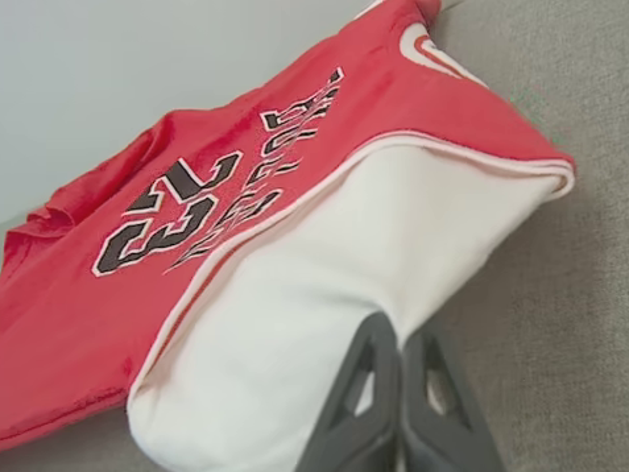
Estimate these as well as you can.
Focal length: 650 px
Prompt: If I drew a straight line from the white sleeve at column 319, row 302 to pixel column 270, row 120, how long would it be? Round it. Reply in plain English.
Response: Straight-line distance, the white sleeve at column 319, row 302 to pixel column 270, row 120: 10 in.

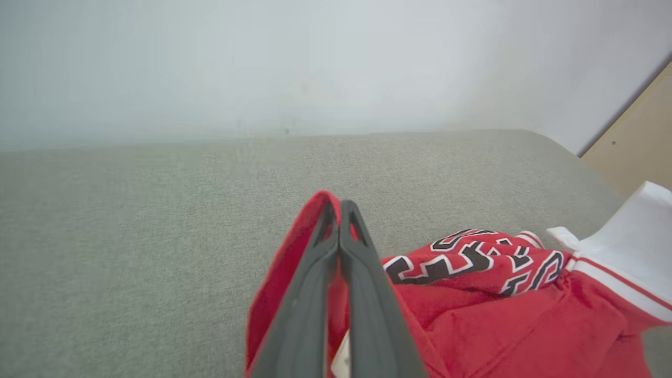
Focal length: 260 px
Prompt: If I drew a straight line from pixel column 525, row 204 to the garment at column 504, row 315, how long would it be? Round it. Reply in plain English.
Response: Straight-line distance, pixel column 525, row 204 to the garment at column 504, row 315: 8 in.

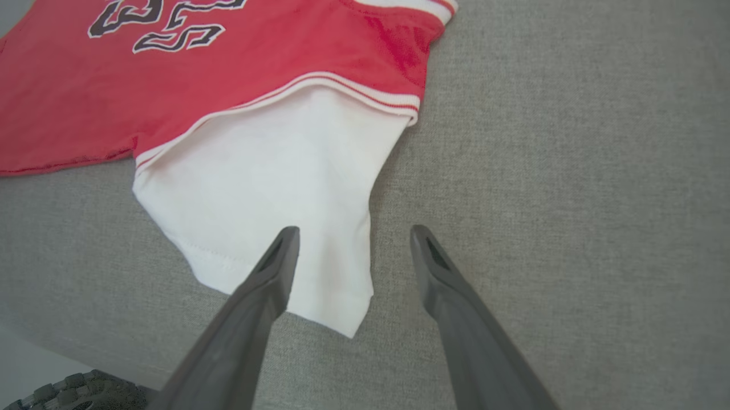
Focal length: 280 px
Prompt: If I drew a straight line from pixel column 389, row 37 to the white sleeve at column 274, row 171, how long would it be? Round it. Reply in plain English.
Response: Straight-line distance, pixel column 389, row 37 to the white sleeve at column 274, row 171: 4 in.

